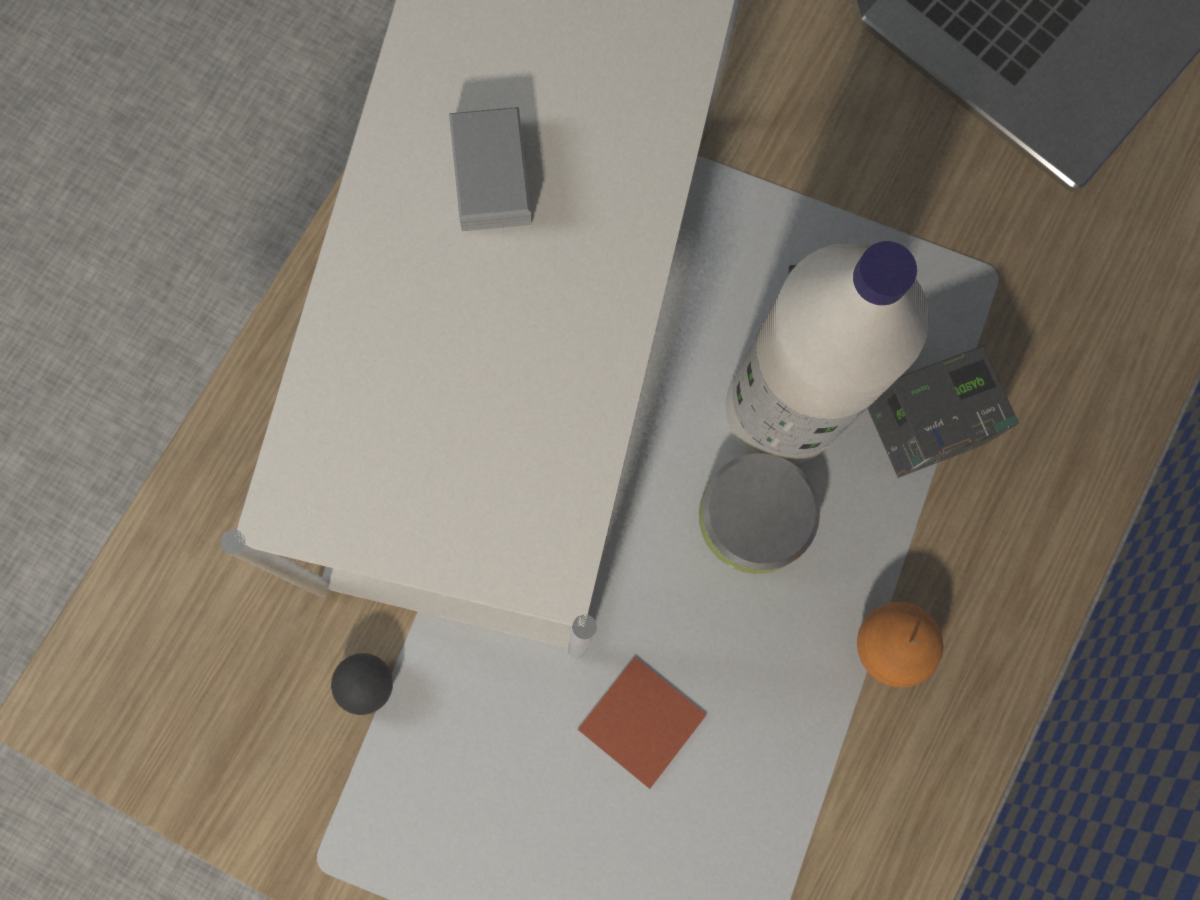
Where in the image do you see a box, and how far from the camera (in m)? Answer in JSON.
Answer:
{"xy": [942, 411], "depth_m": 0.885}

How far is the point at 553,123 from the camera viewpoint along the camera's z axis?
713mm

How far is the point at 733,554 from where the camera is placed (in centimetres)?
89.8

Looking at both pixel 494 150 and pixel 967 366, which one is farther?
pixel 967 366

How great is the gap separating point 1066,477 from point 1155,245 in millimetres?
205

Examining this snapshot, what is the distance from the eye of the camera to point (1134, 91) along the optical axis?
1008 mm

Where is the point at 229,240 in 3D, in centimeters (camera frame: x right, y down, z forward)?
(-49.4, -28.0, 168.2)

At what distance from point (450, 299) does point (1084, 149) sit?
0.578 m

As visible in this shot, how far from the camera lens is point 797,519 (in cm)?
90.5

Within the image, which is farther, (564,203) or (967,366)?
(967,366)

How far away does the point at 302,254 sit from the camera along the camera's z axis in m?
0.970

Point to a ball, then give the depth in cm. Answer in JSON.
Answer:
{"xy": [362, 684], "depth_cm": 86.4}

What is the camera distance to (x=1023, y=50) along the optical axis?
1011 millimetres

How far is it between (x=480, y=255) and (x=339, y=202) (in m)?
0.084

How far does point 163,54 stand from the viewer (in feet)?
5.686

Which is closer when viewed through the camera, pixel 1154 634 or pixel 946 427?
pixel 946 427

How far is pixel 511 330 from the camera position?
0.688 m

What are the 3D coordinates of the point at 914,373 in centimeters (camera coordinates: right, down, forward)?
(22.2, -5.4, 89.0)

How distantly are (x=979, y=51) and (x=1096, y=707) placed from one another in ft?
2.639
